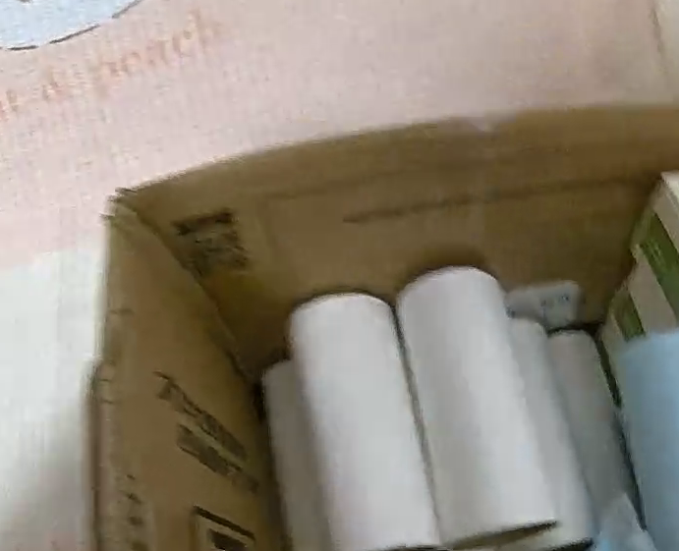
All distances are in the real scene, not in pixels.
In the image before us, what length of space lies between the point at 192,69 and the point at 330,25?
0.385ft

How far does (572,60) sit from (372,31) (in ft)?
0.47

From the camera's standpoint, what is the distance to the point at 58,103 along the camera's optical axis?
0.45 metres

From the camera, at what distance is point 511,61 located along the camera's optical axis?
1.316ft

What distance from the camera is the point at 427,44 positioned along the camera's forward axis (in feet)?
1.36

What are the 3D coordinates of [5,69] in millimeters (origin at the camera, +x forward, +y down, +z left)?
(411, -179, 259)

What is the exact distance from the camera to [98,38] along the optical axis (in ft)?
1.39

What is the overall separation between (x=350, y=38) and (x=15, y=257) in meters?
0.35

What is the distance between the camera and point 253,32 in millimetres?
440

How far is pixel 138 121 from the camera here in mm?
480

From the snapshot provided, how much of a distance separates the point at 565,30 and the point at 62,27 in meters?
0.36

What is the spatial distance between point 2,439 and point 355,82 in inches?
15.14

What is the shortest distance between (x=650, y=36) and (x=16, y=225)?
531 mm

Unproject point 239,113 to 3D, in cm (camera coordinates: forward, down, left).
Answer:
(47.6, -13.4, 7.9)

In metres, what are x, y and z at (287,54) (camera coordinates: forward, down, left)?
(0.445, -0.173, 0.038)

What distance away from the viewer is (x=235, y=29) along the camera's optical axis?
0.44m

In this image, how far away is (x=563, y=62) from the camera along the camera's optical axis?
0.39 m

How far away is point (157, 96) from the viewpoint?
472mm
